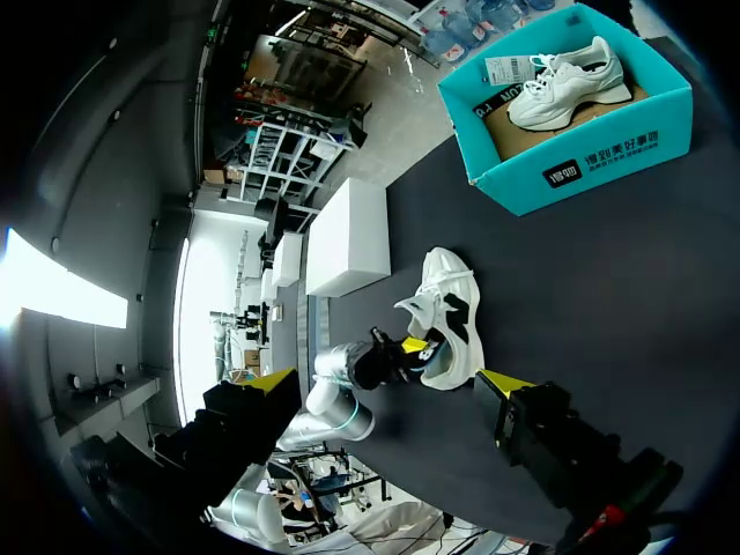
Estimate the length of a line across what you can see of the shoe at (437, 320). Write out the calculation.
True span: about 14.3 cm
Edge pixels: (408, 331), (478, 306)
Span in the image = sqrt((478 - 408)^2 + (331 - 306)^2) = 74 px
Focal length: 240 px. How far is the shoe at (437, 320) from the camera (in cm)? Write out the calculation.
Depth = focal length * true span / span in the image = 240 * 14.3 / 74 = 46.4 cm
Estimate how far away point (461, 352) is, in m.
0.41
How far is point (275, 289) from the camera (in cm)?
248.4
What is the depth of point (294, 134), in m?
3.16
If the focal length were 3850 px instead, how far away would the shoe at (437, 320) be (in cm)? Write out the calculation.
Depth = focal length * true span / span in the image = 3850 * 14.3 / 74 = 744.0 cm
